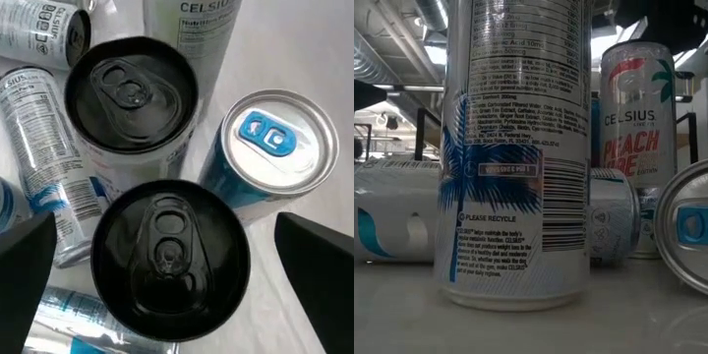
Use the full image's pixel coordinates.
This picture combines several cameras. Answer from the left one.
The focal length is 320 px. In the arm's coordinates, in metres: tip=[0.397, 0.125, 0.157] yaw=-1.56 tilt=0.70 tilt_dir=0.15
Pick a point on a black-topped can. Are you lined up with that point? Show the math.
Black-topped can: at (169, 250)
Going straight down, the gripper lands at: (169, 230)
Error right in the image ≈ 0.000 m
Error up in the image ≈ -0.007 m
Image right, in the arm's axes = (cos(yaw), sin(yaw)) = (cos(-1.56), sin(-1.56)) = (0.011, -1.000)
Image up, in the arm's axes = (-sin(yaw), cos(yaw)) = (1.000, 0.011)
Move = error right × image right + error up × image up = 0.000 × (0.011, -1.000) + (-0.007) × (1.000, 0.011) = (-0.007, 0.000) m
New position = tip + move = (0.397, 0.125) + (-0.007, 0.000) = (0.390, 0.125) m
Distance to move = √((-0.007)² + 0.000²) = 0.007 m
Lined up (within 0.02 m)? 0.007 < 0.02, so yes
